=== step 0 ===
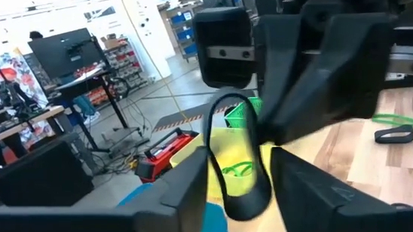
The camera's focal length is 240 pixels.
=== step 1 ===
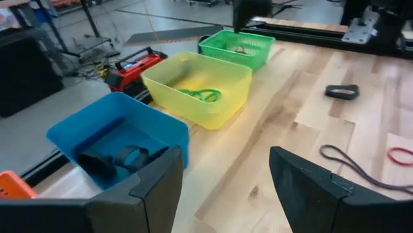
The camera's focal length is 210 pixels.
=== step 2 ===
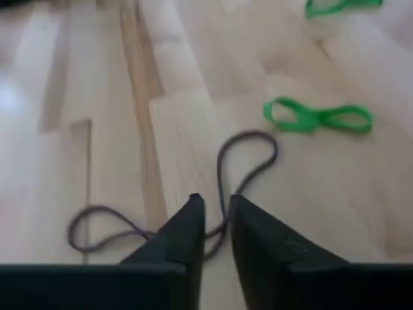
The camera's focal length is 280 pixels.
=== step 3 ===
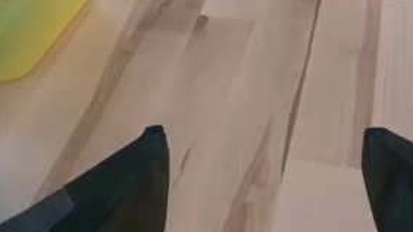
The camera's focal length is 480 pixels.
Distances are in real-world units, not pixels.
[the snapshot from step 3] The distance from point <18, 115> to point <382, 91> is 0.23m.
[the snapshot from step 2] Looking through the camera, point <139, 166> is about 0.17m away.
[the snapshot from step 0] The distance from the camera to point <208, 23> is 0.18m.
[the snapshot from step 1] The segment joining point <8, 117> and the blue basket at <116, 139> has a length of 2.35m.
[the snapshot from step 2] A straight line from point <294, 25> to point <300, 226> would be 0.17m long.
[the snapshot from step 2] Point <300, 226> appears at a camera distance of 0.13m.
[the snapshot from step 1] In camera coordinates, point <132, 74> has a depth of 1.56m.
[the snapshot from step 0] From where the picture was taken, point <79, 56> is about 2.95m away.
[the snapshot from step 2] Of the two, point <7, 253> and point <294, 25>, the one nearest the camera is point <7, 253>.
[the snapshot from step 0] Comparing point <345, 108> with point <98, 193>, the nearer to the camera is point <345, 108>.
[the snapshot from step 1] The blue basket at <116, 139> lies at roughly 0.36m from the camera.
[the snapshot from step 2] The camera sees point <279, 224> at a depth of 0.08m.
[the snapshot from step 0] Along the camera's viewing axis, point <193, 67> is 6.26m out.
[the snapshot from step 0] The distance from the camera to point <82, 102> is 3.32m.
